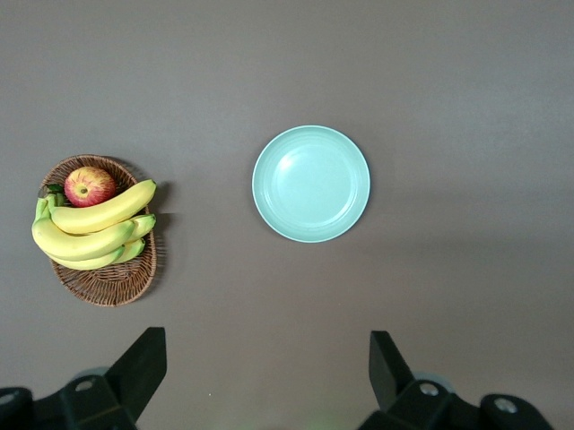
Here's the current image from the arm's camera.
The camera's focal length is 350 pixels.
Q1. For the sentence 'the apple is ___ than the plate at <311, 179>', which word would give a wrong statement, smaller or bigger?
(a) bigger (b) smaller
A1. (a)

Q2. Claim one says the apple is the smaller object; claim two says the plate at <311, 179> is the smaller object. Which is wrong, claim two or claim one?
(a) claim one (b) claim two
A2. (b)

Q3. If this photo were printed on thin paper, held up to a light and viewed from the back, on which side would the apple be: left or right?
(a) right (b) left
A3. (a)

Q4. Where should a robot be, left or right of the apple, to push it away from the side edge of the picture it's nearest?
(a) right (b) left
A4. (b)

